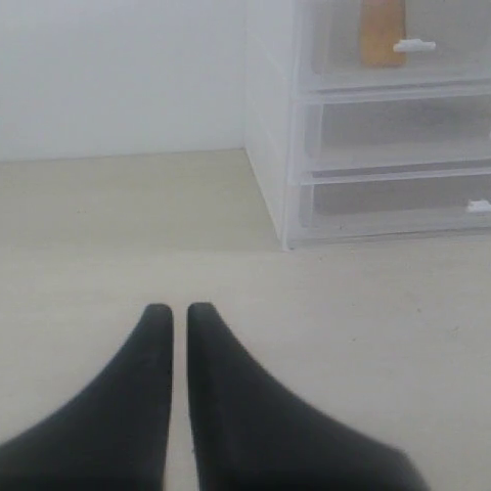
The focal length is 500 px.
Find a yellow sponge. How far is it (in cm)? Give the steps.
Pixel: (383, 31)
Edges: (360, 34), (405, 34)
Span in pixels = 405 − 360 = 45 px
True span ≈ 3.4 cm
Distance from the camera = focal length × true span / span in pixels = 500 × 3.4 / 45 = 37.8 cm
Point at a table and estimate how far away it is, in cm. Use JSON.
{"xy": [10, 257], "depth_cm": 48.9}
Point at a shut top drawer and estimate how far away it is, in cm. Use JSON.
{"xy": [461, 42], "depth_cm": 39.1}
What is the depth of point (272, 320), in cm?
39.4
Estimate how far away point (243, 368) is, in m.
0.084
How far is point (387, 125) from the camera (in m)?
0.426
